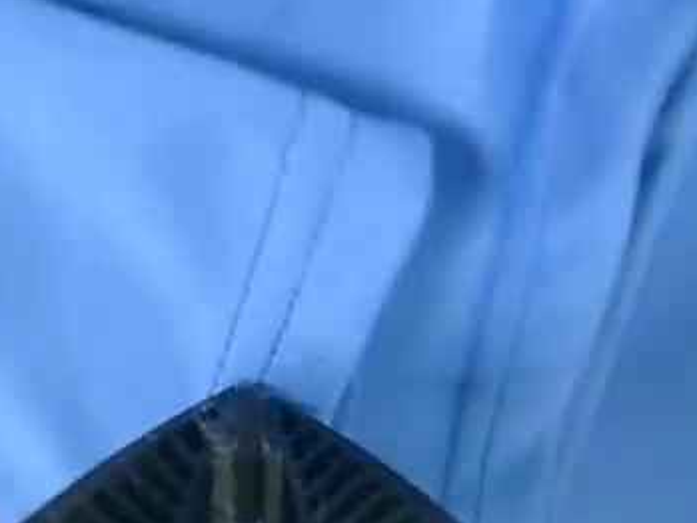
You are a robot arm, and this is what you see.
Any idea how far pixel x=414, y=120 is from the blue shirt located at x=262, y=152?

Around 2.1cm.

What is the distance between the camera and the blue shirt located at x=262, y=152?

Around 12.4cm.

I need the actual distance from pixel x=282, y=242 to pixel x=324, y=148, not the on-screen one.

Around 1.5cm.

